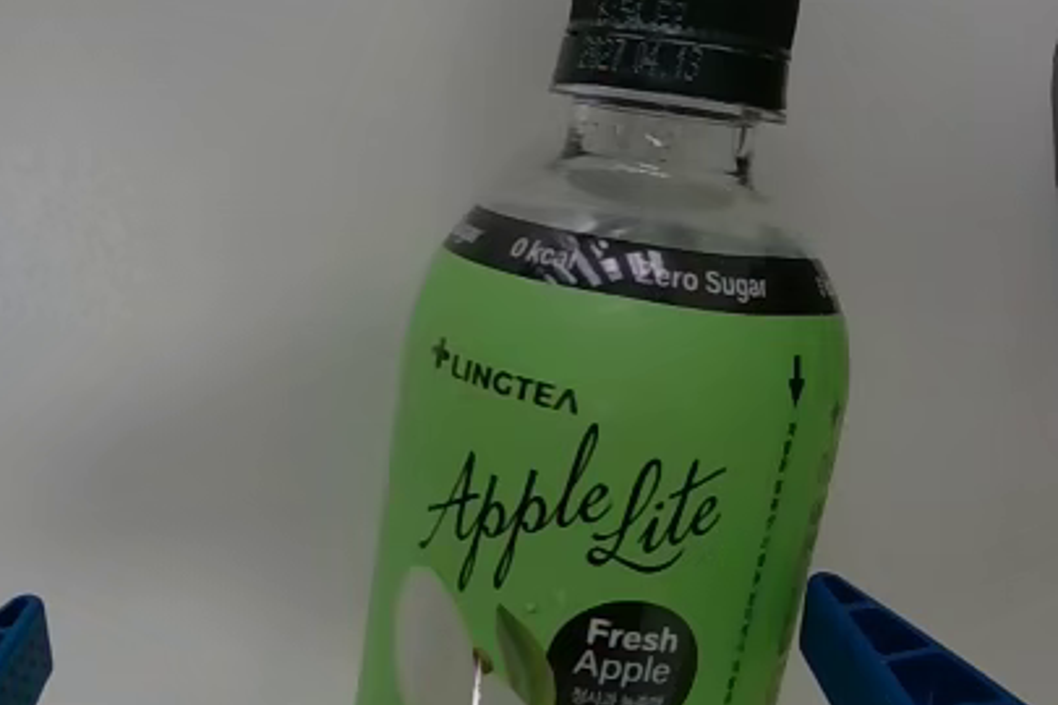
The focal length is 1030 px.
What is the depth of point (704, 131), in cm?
13.2
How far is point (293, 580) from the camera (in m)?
0.186
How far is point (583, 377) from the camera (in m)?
0.122
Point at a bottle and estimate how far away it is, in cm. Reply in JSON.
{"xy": [612, 458], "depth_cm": 12.2}
